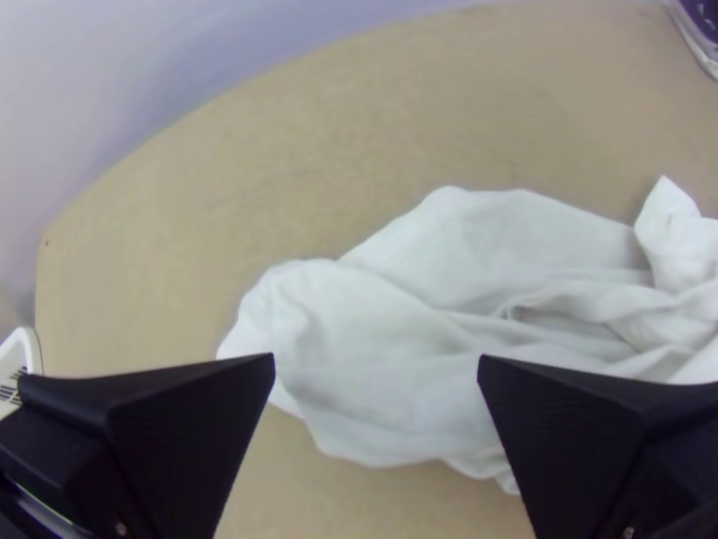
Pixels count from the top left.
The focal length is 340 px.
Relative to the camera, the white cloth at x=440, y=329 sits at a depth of 0.16 m.
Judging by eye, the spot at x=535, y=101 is 0.23 m from the camera.
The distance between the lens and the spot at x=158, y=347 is 0.21 m.
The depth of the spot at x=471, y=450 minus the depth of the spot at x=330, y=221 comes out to -0.08 m.
